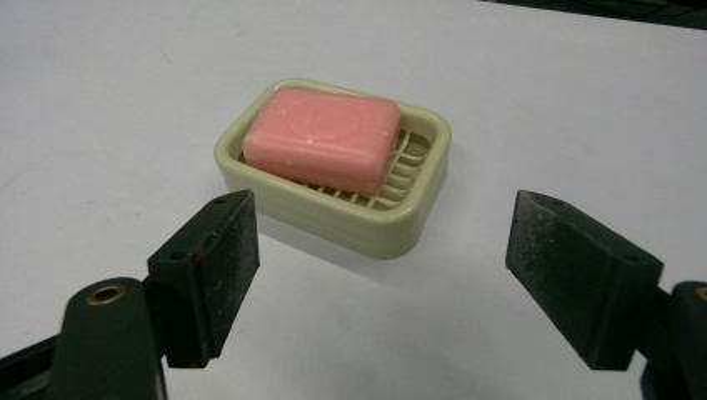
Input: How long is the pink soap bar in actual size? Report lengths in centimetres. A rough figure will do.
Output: 8 centimetres.
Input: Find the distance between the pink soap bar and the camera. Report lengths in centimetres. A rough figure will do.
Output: 19 centimetres.
